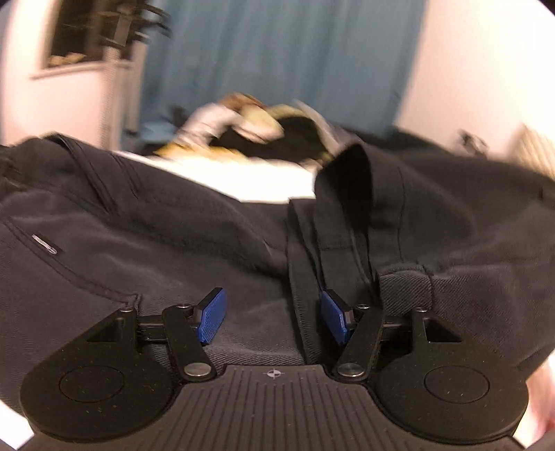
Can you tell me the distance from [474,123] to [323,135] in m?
0.97

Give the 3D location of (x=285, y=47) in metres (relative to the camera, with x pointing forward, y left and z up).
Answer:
(1.204, -0.063, 1.042)

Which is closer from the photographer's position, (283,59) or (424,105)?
(283,59)

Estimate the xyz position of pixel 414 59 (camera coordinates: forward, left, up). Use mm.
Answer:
(1443, -1060, 1309)

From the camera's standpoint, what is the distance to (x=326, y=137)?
1.17 metres

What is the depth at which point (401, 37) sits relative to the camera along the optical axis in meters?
1.31

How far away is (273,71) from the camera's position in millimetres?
1275

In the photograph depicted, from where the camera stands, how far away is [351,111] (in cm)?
158.4

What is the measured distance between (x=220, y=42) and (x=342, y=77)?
0.79 m

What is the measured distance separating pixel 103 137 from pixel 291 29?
114.7 centimetres

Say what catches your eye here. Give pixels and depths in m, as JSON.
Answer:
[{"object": "bed before blue curtains", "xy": [278, 52], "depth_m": 1.211}]

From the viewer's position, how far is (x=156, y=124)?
3.868ft

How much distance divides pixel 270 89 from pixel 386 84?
2.877 ft

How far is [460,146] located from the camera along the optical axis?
1.22 meters

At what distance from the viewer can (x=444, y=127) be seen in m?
1.32

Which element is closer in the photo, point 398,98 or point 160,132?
point 160,132

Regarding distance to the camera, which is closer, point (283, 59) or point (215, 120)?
point (215, 120)

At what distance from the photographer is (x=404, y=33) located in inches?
50.68
